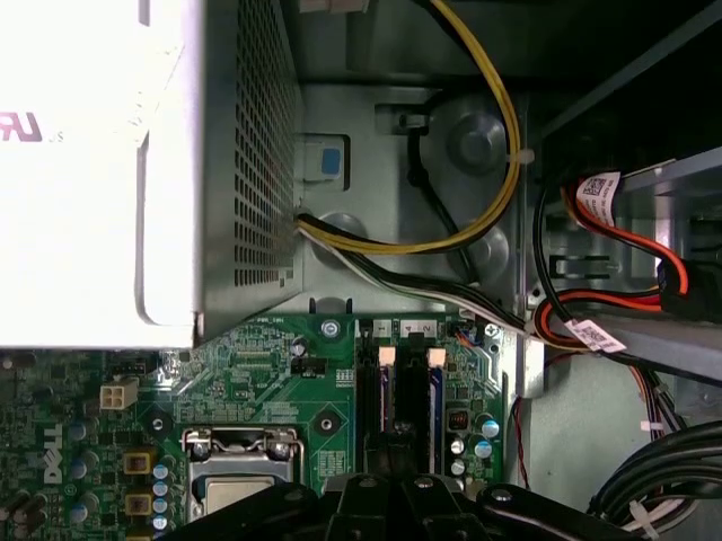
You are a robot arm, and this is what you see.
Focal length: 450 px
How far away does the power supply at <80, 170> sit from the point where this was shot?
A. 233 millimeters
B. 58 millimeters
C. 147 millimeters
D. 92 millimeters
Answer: B. 58 millimeters
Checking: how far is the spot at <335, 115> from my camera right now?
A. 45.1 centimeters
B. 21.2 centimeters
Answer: B. 21.2 centimeters
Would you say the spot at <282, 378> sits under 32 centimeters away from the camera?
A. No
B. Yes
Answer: B. Yes
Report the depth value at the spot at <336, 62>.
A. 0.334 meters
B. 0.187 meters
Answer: B. 0.187 meters
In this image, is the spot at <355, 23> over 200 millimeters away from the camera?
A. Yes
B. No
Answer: B. No
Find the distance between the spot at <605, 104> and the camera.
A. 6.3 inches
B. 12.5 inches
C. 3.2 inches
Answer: A. 6.3 inches
